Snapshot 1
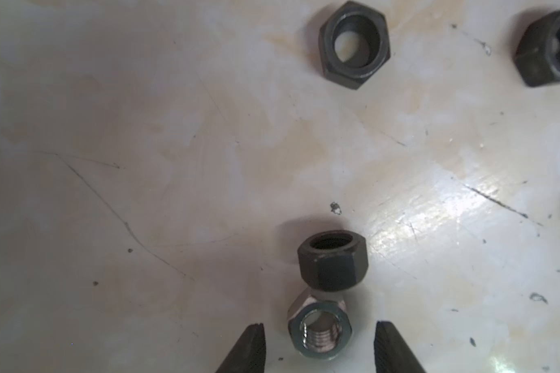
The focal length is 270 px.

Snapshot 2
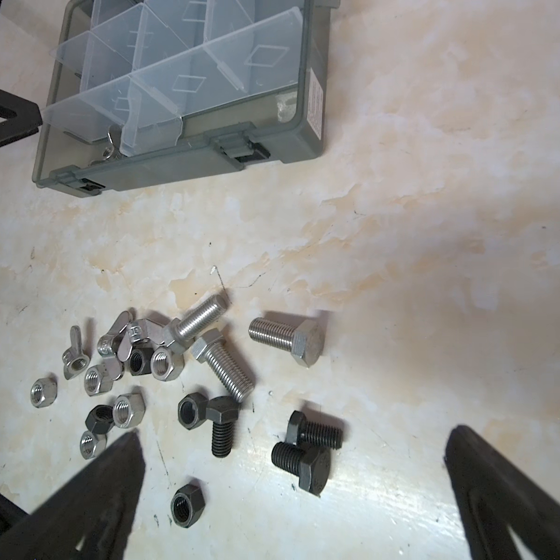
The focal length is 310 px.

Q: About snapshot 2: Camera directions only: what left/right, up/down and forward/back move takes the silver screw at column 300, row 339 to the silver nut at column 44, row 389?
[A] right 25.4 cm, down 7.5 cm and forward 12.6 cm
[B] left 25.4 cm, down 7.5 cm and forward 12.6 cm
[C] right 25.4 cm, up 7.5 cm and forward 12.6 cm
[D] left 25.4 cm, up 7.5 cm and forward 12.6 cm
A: B
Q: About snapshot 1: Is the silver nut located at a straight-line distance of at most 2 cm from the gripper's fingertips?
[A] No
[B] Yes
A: B
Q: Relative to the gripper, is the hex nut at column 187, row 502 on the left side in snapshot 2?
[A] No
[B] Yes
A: B
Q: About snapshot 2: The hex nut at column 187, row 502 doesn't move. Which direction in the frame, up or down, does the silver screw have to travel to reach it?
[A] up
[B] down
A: B
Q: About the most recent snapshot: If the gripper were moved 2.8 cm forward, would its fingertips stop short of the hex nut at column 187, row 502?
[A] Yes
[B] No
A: A
